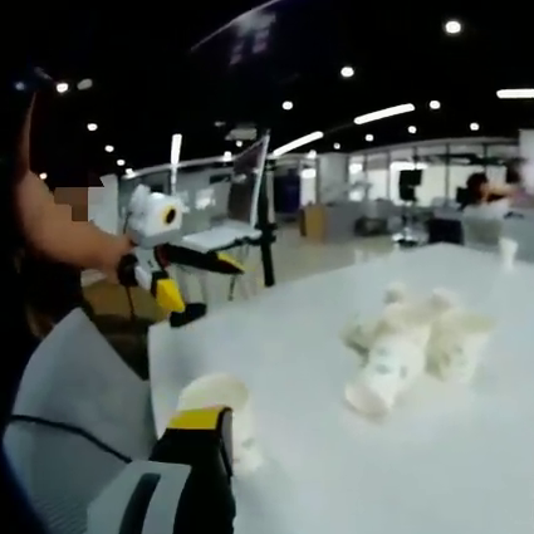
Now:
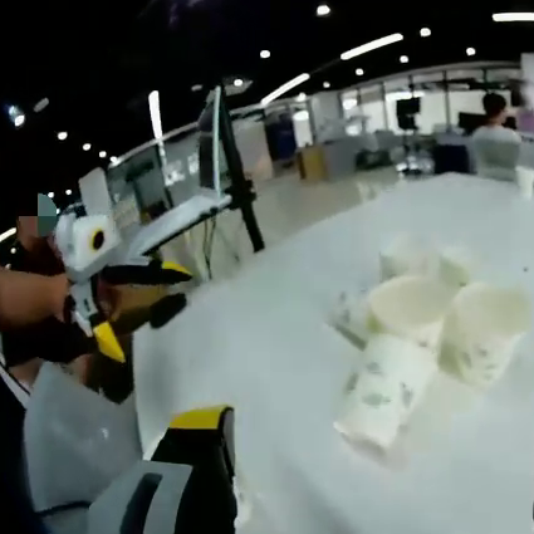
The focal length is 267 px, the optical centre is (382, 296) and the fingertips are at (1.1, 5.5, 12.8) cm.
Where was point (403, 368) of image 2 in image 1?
[402, 353]
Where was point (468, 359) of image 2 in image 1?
[447, 359]
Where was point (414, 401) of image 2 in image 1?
[408, 376]
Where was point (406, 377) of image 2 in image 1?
[404, 359]
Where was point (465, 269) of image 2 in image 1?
[451, 303]
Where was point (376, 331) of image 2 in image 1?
[381, 332]
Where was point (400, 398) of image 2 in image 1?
[398, 373]
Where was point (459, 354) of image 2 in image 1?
[440, 357]
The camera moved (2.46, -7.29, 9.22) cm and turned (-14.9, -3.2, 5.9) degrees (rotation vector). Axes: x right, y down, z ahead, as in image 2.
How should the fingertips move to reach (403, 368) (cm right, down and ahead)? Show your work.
Match in image 1: (402, 353)
Lens distortion: small
Corrected for the turn = (402, 353) rotated by (14.9, 3.2, -5.9) degrees = (419, 280)
Shift in y = 280 - 368 = -88 px
Pixels from centre = 280 - 296 = -16 px
Depth = (focal length * move down - pixels from centre * move ahead) / shift = (267 * (-7.29) - (-16) * 9.22) / (-88) = (-1946.43 - (-147.52)) / (-88) = -1798.91 / (-88) = 20.4 cm
Right of the camera: about 1.7 cm
Down from the camera: about 5.7 cm
From the fingertips = (right, down, depth) - fingertips = (1.7, 5.7, 20.4) - (1.1, 5.5, 12.8) = (0.6, 0.2, 7.6) cm
If I closed now, would that point be between the fingertips? no
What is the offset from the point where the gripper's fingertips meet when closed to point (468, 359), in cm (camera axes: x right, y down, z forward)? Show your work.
Match in image 1: (447, 359)
Lens distortion: small
Corrected for the turn = (447, 359) rotated by (14.9, 3.2, -5.9) degrees = (464, 281)
Shift in y = 281 - 359 = -78 px
Pixels from centre = 281 - 296 = -15 px
Depth = (focal length * move down - pixels from centre * move ahead) / shift = (267 * (-7.29) - (-15) * 9.22) / (-78) = (-1946.43 - (-138.3)) / (-78) = -1808.13 / (-78) = 23.2 cm
Right of the camera: about 7.8 cm
Down from the camera: about 5.9 cm
From the fingertips = (right, down, depth) - fingertips = (7.8, 5.9, 23.2) - (1.1, 5.5, 12.8) = (6.7, 0.4, 10.4) cm
If I closed now, would that point be between the fingertips? no
